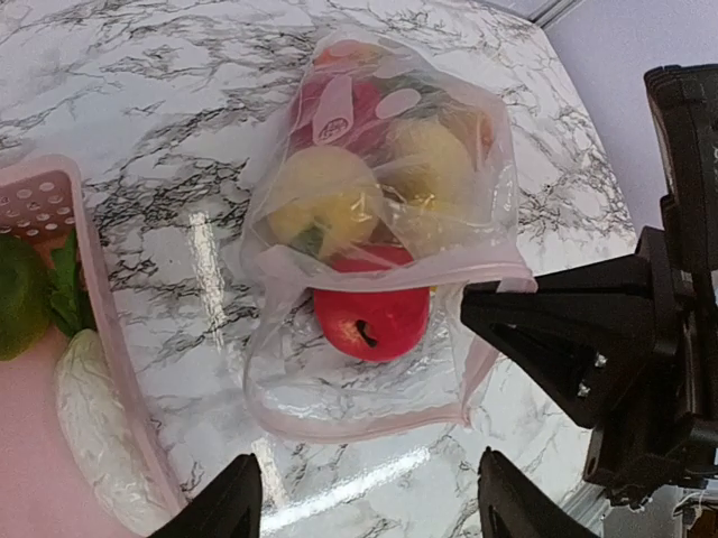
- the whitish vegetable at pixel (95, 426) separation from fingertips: 6 inches
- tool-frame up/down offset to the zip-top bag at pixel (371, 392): 4 inches down
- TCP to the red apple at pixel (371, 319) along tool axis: 5 inches
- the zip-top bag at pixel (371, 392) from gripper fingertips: 7 inches
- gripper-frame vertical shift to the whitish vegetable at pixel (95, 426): 2 inches down
